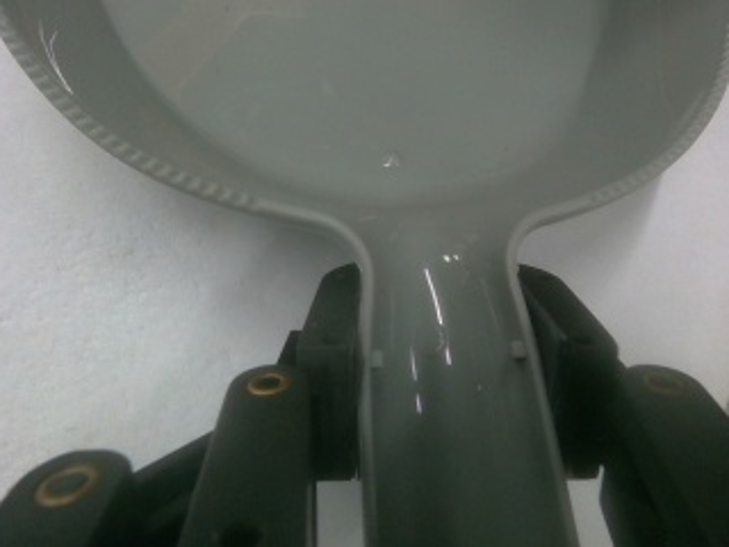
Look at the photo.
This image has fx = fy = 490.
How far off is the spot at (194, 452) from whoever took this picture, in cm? 6.8 cm.
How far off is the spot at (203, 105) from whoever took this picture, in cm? 11.3 cm.
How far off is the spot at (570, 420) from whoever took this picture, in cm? 7.3 cm.
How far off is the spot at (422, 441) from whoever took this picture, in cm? 7.3 cm.
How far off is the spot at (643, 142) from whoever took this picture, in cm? 10.2 cm.
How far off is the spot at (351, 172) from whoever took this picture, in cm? 11.3 cm.
